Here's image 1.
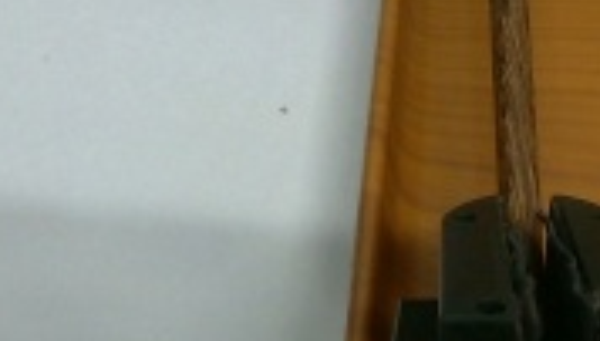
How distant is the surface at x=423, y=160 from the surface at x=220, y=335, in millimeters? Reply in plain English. As the crow flies, the surface at x=220, y=335 to the surface at x=423, y=160 is 47 mm.
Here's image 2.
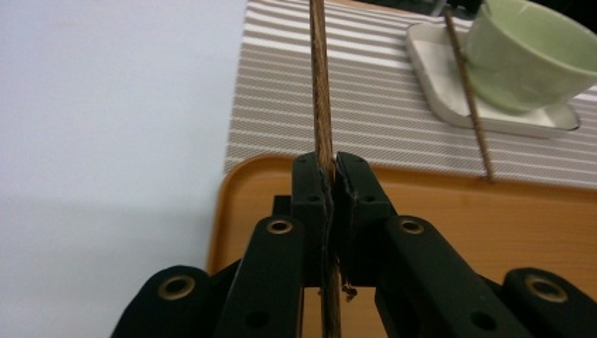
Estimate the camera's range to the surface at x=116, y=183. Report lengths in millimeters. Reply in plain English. The surface at x=116, y=183 is at a depth of 174 mm.
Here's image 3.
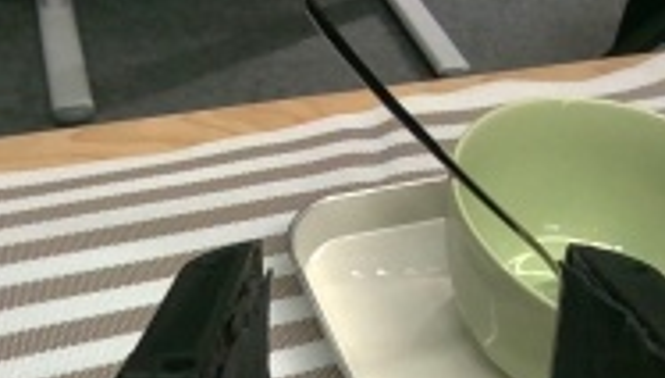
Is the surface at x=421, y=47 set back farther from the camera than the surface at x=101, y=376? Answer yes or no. Yes.
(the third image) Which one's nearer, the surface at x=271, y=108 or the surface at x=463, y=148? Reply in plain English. In the depth comparison of the surface at x=271, y=108 and the surface at x=463, y=148, the closer one is the surface at x=463, y=148.
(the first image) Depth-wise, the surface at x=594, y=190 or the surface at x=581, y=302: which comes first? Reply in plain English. In the depth comparison of the surface at x=594, y=190 and the surface at x=581, y=302, the closer one is the surface at x=581, y=302.
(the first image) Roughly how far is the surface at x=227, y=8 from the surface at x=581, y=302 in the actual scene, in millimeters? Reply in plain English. The estimated distance from the surface at x=581, y=302 to the surface at x=227, y=8 is 107 mm.
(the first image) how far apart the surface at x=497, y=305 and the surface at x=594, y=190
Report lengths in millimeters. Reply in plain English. The distance of the surface at x=497, y=305 from the surface at x=594, y=190 is about 59 mm.
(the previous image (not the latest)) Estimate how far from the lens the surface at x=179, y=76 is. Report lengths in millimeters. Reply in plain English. The distance from the camera to the surface at x=179, y=76 is 228 mm.
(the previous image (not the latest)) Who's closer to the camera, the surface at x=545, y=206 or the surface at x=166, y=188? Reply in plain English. Between the surface at x=166, y=188 and the surface at x=545, y=206, the nearer to the camera turns out to be the surface at x=166, y=188.
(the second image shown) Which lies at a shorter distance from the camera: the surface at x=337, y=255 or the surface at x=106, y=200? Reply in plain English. Checking the surface at x=337, y=255 against the surface at x=106, y=200, the one with less depth is the surface at x=337, y=255.
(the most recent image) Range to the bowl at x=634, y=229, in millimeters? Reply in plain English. Looking through the camera, the bowl at x=634, y=229 is about 297 mm away.
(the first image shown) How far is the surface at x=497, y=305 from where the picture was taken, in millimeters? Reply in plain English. In camera coordinates, the surface at x=497, y=305 has a depth of 75 mm.
